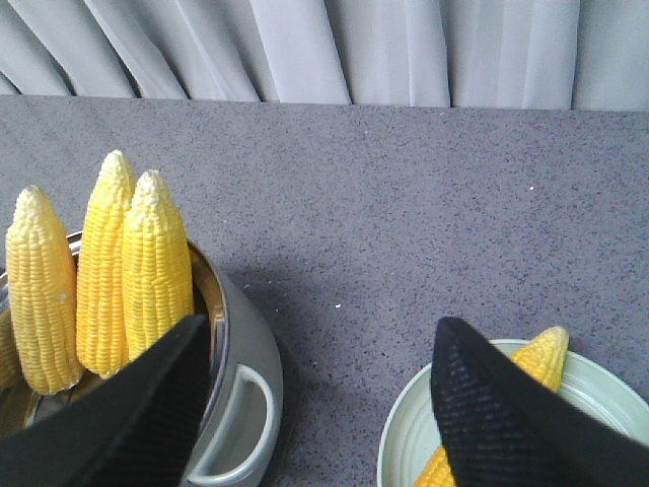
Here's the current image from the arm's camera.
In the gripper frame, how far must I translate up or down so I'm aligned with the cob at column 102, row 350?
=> Down 15.7 cm.
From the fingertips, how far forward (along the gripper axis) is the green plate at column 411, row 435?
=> 19.8 cm.
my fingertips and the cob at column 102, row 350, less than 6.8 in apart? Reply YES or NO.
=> NO.
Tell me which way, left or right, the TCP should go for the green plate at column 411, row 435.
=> Right.
